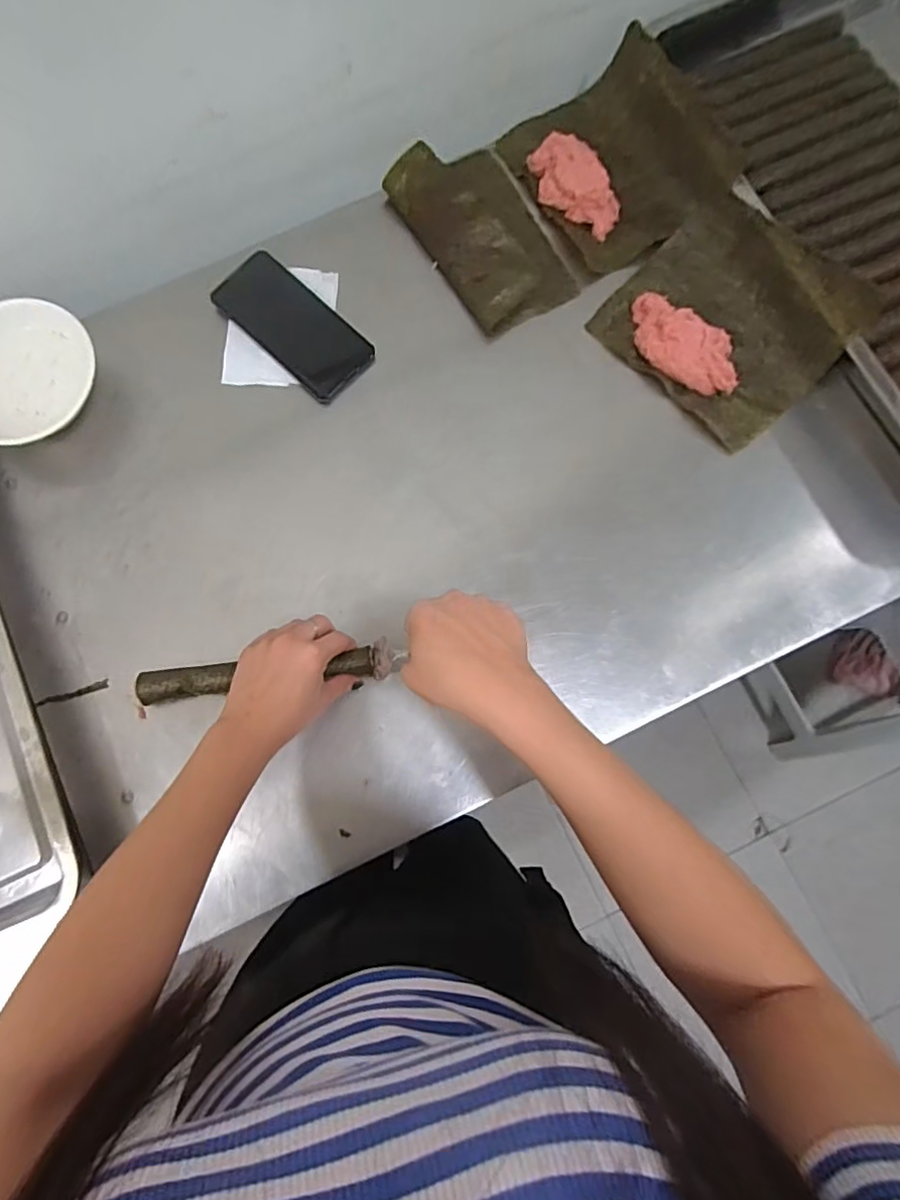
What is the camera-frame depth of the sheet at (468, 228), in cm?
56.7
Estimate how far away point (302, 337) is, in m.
0.57
